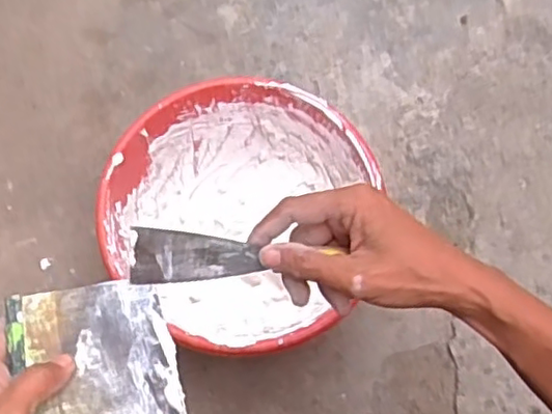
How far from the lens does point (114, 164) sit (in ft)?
2.01

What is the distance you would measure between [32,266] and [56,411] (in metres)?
0.36

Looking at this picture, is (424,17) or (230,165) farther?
(424,17)

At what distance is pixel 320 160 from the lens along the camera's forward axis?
2.250 feet

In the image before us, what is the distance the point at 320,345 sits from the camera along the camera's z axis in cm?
65.9

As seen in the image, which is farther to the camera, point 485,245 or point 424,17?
point 424,17

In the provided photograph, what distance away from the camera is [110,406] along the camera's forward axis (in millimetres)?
346

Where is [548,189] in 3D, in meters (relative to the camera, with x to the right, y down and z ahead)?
(0.289, -0.018, 0.723)

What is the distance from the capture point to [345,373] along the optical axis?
2.140ft

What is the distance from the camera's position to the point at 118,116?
73.0 cm

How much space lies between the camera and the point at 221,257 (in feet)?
1.34

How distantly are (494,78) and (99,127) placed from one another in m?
0.45

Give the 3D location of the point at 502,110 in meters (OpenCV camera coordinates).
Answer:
(0.250, -0.106, 0.752)

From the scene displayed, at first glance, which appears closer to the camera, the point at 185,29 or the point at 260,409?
the point at 260,409

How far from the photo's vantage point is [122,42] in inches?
29.92

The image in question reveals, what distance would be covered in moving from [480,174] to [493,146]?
0.121 ft

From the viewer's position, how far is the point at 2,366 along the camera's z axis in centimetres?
34.5

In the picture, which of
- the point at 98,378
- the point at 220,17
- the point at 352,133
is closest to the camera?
the point at 98,378

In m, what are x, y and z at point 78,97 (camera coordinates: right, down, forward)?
(-0.222, -0.123, 0.735)

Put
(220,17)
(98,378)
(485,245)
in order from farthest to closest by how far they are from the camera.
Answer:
(220,17) > (485,245) > (98,378)

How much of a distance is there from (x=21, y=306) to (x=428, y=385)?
1.393 ft

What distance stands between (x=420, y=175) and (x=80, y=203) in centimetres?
36.7

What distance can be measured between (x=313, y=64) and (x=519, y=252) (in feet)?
0.99
